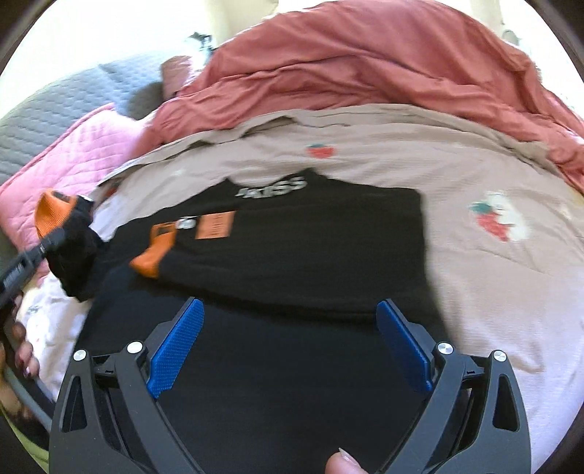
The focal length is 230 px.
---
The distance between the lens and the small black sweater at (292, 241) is 235 mm.
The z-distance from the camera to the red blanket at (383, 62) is 364 mm.
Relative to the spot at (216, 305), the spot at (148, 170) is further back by 273 mm.
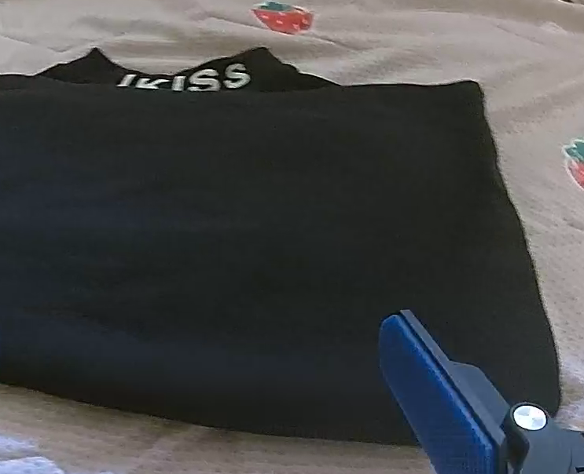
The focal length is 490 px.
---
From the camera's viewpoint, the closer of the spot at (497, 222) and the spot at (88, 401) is the spot at (88, 401).
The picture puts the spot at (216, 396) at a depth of 172 mm.
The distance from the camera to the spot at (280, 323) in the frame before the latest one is 174 mm.
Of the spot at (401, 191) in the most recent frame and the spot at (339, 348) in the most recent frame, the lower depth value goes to the spot at (339, 348) in the most recent frame.
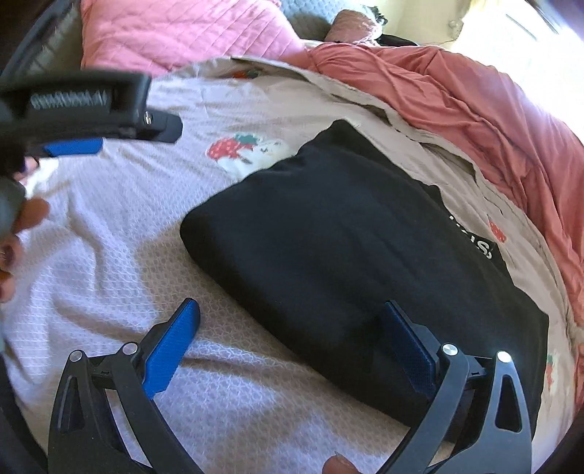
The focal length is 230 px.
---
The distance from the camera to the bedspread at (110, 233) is 116 mm.
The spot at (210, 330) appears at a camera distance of 102 mm.
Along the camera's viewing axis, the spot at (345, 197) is 159 mm out.
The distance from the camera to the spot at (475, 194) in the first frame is 226 mm.
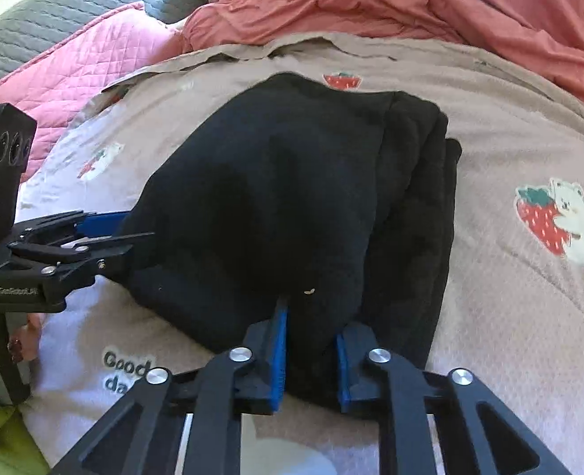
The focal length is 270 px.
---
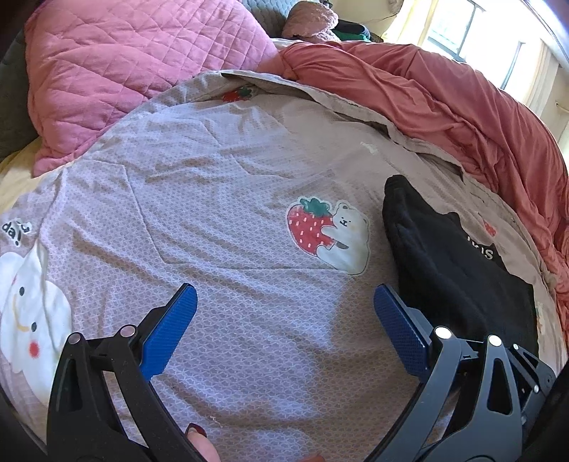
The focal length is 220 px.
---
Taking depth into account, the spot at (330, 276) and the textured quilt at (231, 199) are 113 mm apart.
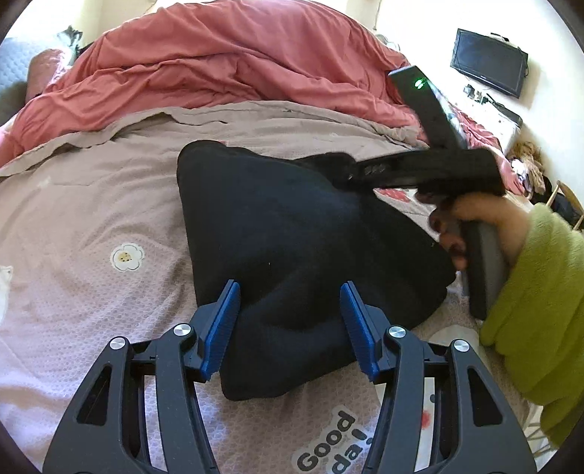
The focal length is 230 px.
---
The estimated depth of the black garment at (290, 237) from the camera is 129 mm.
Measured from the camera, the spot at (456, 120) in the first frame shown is 319 mm away.
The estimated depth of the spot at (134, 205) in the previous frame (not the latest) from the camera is 163 mm.
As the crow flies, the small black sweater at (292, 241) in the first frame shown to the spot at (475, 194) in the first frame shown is 263 mm.
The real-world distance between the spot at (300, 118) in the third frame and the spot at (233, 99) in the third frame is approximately 117 mm.
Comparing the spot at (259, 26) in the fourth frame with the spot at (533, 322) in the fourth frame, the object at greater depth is the spot at (259, 26) in the fourth frame.
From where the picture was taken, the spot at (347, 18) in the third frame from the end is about 403 mm away.
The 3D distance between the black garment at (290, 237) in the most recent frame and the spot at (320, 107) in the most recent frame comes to 485 mm.
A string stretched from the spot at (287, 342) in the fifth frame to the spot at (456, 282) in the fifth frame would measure 173 mm.
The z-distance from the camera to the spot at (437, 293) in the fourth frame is 127 mm.
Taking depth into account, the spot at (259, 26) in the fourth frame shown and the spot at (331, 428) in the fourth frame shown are 632 mm apart.
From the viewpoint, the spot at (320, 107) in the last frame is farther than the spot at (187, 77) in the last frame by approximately 104 mm.
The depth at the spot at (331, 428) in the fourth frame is 107 mm.
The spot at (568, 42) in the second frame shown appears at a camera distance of 387 mm.
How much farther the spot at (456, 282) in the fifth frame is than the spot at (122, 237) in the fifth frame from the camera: 22 mm.
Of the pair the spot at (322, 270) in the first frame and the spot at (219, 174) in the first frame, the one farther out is the spot at (219, 174) in the first frame.
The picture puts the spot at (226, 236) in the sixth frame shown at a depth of 130 mm.
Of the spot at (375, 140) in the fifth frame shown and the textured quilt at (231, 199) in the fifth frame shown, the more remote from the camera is the spot at (375, 140) in the fifth frame shown.
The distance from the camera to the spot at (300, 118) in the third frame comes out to 288 mm.
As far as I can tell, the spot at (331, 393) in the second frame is 174 mm from the camera.
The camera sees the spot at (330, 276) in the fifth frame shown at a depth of 174 mm.
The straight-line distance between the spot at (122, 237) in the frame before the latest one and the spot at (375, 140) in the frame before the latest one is 426 mm.
